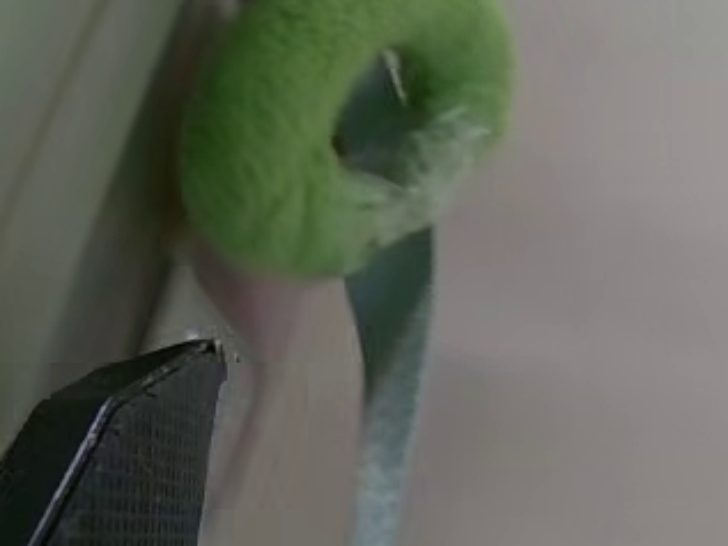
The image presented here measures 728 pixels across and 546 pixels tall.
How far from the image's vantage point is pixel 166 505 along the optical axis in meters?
0.082

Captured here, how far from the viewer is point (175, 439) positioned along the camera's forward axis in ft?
0.279

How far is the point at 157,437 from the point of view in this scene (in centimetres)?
8.1

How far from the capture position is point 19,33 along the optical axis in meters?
0.091

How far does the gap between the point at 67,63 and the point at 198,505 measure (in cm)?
4.7

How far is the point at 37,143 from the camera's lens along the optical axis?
0.094m

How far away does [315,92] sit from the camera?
0.128 meters

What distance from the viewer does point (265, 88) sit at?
124 mm

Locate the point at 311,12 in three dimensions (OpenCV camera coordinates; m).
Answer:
(-0.007, -0.036, 0.128)

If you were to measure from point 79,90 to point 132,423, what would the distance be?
4.1 cm

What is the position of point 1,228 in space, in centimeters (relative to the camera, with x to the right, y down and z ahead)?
(-3.4, -0.4, 9.0)

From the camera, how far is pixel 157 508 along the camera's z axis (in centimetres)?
8.0

